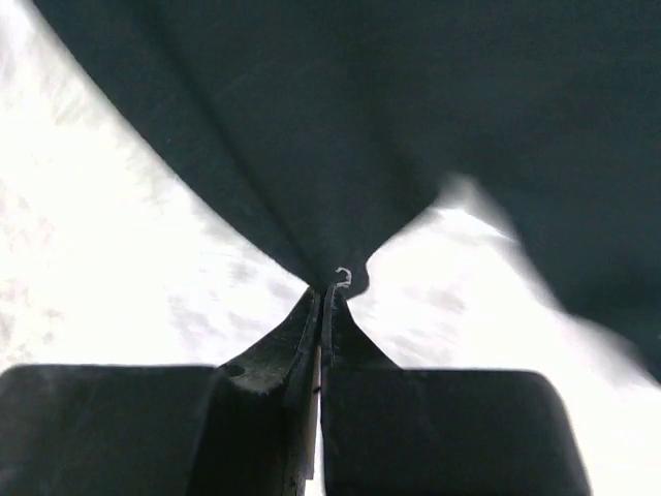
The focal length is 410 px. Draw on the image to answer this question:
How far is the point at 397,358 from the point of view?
0.27m

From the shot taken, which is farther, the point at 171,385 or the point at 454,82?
the point at 454,82

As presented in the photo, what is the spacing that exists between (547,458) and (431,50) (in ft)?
0.70

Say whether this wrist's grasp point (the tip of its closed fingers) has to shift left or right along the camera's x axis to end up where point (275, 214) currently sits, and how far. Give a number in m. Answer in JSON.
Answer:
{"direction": "left", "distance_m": 0.030}

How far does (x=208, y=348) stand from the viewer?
24.8 centimetres

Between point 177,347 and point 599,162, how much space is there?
10.71 inches

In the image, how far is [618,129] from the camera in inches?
8.97

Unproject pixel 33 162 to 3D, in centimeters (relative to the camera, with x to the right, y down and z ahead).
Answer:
(-15.4, -4.2, 20.3)

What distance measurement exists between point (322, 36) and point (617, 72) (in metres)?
0.16

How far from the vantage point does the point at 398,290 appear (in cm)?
25.0

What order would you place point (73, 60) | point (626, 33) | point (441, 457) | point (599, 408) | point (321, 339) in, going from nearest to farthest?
point (441, 457), point (321, 339), point (73, 60), point (626, 33), point (599, 408)

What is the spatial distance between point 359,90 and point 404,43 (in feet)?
0.10

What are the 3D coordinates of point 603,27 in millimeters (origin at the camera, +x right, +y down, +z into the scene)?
(137, -113, 208)

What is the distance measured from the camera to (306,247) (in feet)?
0.76

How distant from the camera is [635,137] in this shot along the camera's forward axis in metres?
0.23

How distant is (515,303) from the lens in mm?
263

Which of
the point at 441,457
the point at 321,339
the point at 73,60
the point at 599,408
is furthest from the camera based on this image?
the point at 599,408

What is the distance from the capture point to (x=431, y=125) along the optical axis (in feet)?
0.73

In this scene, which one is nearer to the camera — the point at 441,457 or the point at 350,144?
the point at 441,457

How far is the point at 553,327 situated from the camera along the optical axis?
0.894 ft

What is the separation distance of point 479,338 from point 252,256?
157mm

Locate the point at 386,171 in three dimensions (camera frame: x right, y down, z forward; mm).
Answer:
(27, -42, 227)

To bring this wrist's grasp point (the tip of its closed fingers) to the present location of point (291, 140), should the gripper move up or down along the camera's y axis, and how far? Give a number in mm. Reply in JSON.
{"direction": "up", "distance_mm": 75}

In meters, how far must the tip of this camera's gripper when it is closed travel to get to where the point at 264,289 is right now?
0.10

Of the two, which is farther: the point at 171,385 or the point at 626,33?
the point at 626,33

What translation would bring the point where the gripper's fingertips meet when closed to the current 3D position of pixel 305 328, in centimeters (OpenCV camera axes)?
(-0.3, 0.2, -4.7)

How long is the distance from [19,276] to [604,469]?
436 millimetres
